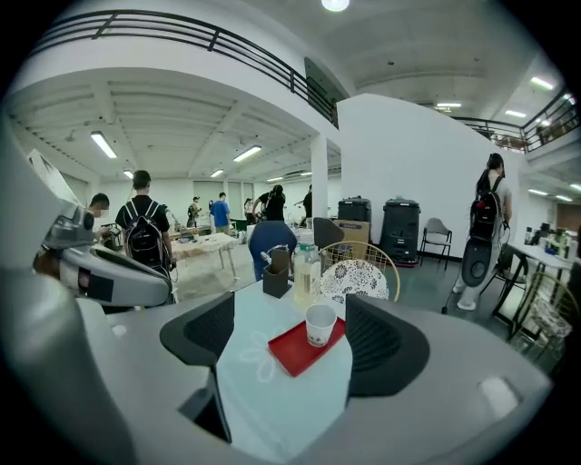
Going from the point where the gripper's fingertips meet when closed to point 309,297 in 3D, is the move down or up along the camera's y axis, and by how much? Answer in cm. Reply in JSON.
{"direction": "down", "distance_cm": 15.8}

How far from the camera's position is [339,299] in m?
0.676

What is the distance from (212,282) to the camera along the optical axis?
2032mm

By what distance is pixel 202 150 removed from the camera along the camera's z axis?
2.876 m

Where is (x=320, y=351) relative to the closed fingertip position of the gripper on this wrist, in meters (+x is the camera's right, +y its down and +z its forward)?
(0.077, 0.229, 0.142)

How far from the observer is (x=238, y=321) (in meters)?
0.347

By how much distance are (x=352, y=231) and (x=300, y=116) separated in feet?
6.713

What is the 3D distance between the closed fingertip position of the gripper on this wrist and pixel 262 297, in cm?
41.6

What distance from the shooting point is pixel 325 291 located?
0.740 m

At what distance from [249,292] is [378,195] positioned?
9.578 feet

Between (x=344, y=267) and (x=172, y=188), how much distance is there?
21.284 feet

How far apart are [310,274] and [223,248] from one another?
6.094 ft

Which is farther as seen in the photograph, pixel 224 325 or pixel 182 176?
pixel 182 176

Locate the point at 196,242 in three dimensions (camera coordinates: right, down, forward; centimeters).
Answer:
(-145.1, 20.6, 190.9)

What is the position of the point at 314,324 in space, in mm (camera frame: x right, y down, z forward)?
(62, 236, 295)

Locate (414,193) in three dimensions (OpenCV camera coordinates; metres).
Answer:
(2.316, -0.648, 1.980)

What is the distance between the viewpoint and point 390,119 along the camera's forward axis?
6.410 feet

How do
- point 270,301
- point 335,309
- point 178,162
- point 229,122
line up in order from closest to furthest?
point 335,309 → point 270,301 → point 229,122 → point 178,162

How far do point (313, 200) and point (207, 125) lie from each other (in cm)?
256.1

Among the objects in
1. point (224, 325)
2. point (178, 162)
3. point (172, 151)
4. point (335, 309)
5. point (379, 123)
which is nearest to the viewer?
point (224, 325)

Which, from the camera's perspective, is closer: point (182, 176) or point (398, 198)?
point (398, 198)

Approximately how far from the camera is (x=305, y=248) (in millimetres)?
387

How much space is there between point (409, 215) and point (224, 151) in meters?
4.431

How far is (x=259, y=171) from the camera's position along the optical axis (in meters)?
5.380

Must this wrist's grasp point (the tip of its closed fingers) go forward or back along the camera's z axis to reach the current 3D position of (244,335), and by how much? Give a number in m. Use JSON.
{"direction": "forward", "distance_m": 0.192}

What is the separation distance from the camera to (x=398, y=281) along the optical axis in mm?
557

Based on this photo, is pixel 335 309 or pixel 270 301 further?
pixel 270 301
